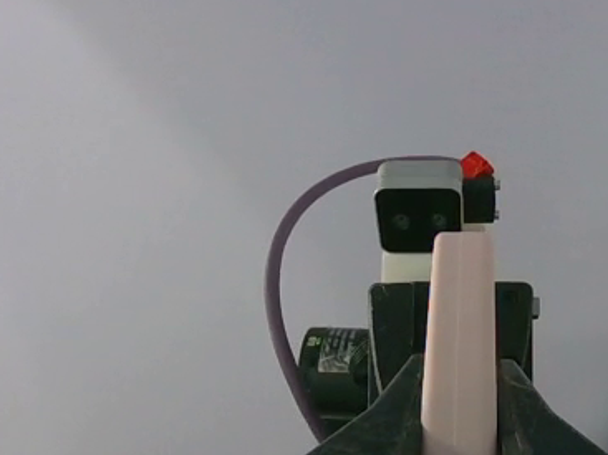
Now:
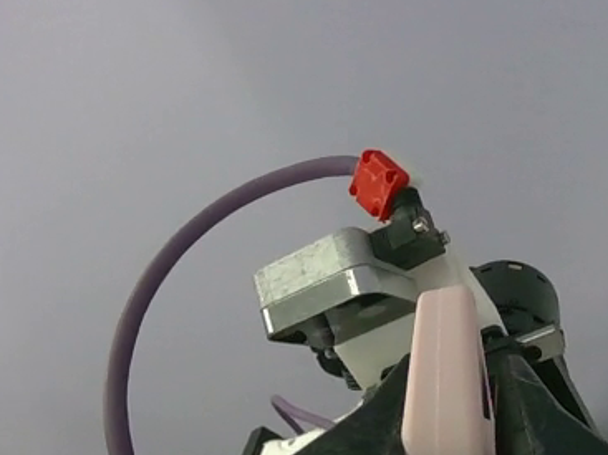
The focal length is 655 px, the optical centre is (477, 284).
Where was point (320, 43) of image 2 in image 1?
[280, 126]
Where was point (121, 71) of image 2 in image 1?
[107, 183]
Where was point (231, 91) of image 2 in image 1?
[207, 184]
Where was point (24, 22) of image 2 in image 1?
[17, 155]
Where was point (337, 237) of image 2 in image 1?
moved
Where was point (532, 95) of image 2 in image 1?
[485, 137]
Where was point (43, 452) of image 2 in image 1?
out of view
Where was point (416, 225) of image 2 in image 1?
moved
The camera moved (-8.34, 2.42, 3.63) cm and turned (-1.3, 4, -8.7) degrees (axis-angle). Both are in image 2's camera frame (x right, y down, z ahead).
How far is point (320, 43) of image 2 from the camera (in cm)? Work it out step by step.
Match in image 1: (280, 126)
Lens distortion: small
Without the rotation = (280, 126) rotated by (1.3, -4, 8.7) degrees = (256, 74)
Disparity in x = 256 − 320 = -64 px
Pixels from centre = 256 − 477 = -221 px
Depth = (focal length × move right − pixels from centre × move ahead) / disparity = (655 × (-8.34) − (-221) × 3.63) / (-64) = (-5462.7 − (-802.23)) / (-64) = -4660.47 / (-64) = 72.8 cm
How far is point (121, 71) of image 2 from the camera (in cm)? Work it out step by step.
Match in image 1: (107, 183)
Lens distortion: small
Without the rotation = (107, 183) rotated by (1.3, -4, 8.7) degrees = (64, 102)
Disparity in x = 64 − 121 = -57 px
Pixels from centre = 64 − 477 = -413 px
Depth = (focal length × move right − pixels from centre × move ahead) / disparity = (655 × (-8.34) − (-413) × 3.63) / (-57) = (-5462.7 − (-1499.19)) / (-57) = -3963.51 / (-57) = 69.5 cm
